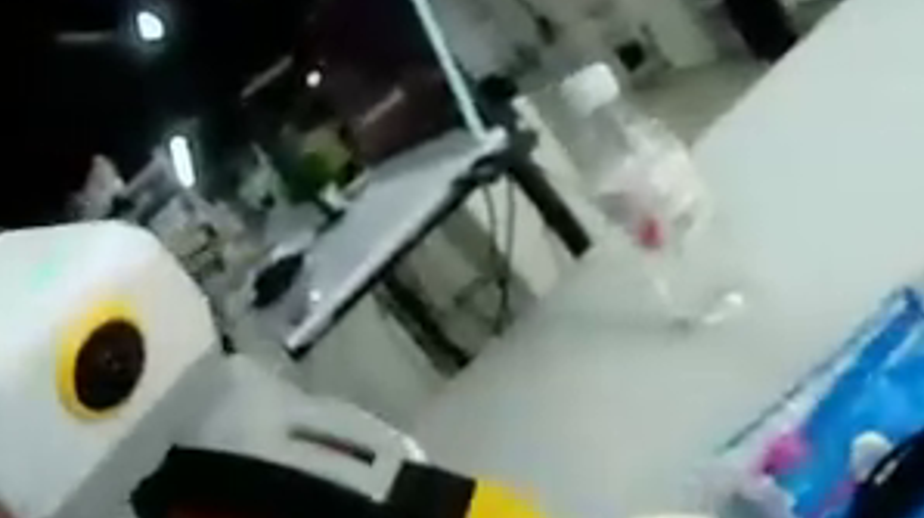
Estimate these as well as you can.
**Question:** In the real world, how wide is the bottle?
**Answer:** 6.0 centimetres.

